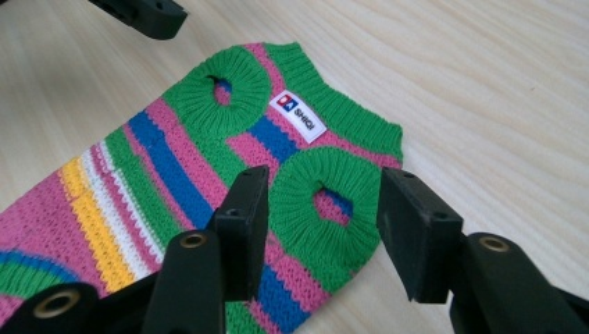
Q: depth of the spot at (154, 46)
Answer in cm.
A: It's roughly 22.7 centimetres from the lens.
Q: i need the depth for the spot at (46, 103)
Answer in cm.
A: It's 22.1 centimetres away.
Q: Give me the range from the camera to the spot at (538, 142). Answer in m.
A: Approximately 0.164 metres.
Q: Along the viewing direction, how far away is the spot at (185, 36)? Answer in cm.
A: It's roughly 22.6 centimetres from the lens.
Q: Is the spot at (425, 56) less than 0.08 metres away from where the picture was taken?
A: No
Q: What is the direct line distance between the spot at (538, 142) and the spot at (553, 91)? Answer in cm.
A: Best guess: 3.6 centimetres.
